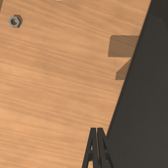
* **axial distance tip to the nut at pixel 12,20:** 105mm.
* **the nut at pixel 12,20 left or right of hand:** Left.
